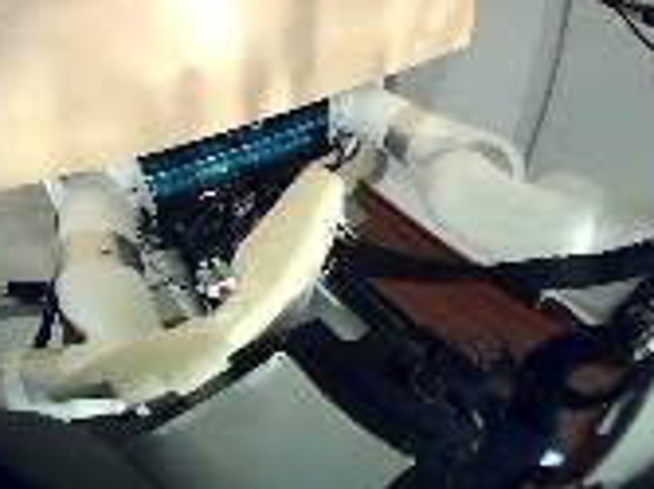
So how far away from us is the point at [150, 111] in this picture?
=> Depth: 29.1cm.
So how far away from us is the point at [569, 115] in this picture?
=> Depth: 87.8cm.
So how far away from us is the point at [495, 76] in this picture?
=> Depth: 98.7cm.
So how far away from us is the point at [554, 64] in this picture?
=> Depth: 78.6cm.
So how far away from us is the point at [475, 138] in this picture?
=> Depth: 36.8cm.
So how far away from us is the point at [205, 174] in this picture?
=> Depth: 45.6cm.
